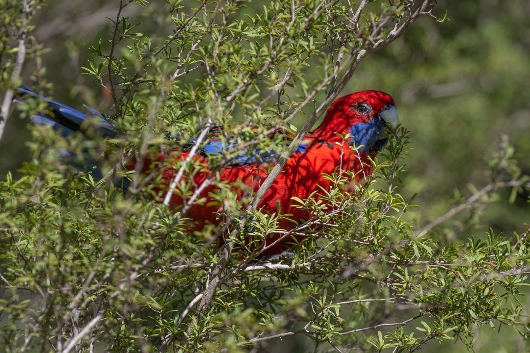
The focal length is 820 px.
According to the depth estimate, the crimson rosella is 63.9cm from the camera.
